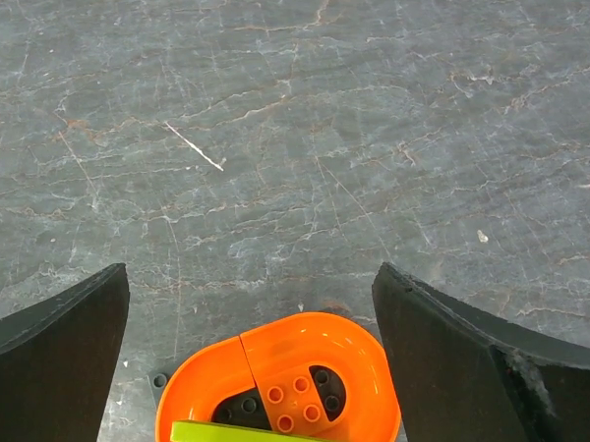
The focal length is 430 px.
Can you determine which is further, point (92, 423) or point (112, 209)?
point (112, 209)

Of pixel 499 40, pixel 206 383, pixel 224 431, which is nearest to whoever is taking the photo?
pixel 224 431

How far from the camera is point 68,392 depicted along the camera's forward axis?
95 millimetres

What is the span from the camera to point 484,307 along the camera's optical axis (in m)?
0.303

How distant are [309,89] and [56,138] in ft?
0.709

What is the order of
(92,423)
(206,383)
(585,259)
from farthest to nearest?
(585,259) > (206,383) > (92,423)

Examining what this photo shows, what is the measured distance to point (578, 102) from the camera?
37.8 cm

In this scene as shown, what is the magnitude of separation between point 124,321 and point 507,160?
0.320 m

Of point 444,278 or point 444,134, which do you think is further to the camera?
point 444,134

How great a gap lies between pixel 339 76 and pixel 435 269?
0.601 ft

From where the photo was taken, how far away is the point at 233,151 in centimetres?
33.9

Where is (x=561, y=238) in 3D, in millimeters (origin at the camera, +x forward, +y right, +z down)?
(328, 193, 13)

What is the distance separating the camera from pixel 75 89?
0.354 metres

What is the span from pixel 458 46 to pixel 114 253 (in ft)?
1.133

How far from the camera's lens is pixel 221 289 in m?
0.295

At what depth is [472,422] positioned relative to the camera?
85 millimetres

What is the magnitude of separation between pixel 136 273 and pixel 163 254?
0.077ft

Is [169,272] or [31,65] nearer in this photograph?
[169,272]

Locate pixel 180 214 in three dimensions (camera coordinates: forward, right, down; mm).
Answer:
(314, -87, -5)

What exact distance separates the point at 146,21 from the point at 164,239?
22.4 centimetres

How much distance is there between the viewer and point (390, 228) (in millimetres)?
321

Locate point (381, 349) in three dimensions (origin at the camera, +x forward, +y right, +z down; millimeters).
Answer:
(258, 50, 76)

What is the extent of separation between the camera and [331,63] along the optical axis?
0.380m
